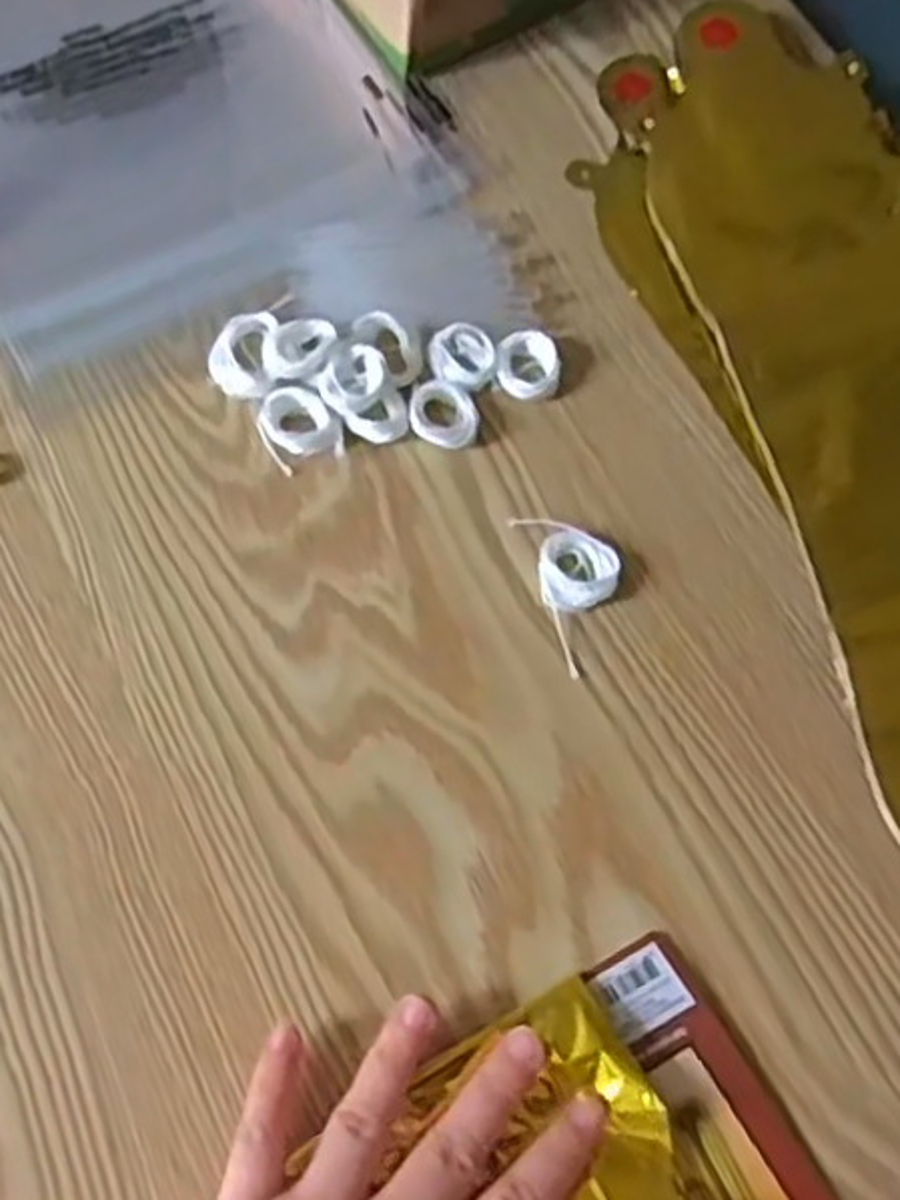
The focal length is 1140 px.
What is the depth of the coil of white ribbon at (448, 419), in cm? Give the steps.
Endpoints: (408, 416), (480, 416)
Physical size ≈ 2.7 cm
Size in pixels = 480 − 408 = 72 px
Depth = focal length × physical size / size in pixels = 1140 × 2.7 / 72 = 42.8 cm
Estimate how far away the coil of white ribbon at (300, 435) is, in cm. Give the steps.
Endpoints: (282, 387), (311, 459)
Physical size ≈ 3.0 cm
Size in pixels = √((311 − 282)² + (459 − 387)²) = 78 px
Depth = focal length × physical size / size in pixels = 1140 × 3.0 / 78 = 43.8 cm
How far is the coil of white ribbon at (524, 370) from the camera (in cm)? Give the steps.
Endpoints: (530, 329), (530, 402)
Physical size ≈ 2.8 cm
Size in pixels = 402 − 329 = 73 px
Depth = focal length × physical size / size in pixels = 1140 × 2.8 / 73 = 43.7 cm
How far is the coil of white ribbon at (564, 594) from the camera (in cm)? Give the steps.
Endpoints: (514, 519), (579, 678)
Physical size ≈ 6.2 cm
Size in pixels = √((579 − 514)² + (678 − 519)²) = 172 px
Depth = focal length × physical size / size in pixels = 1140 × 6.2 / 172 = 41.1 cm
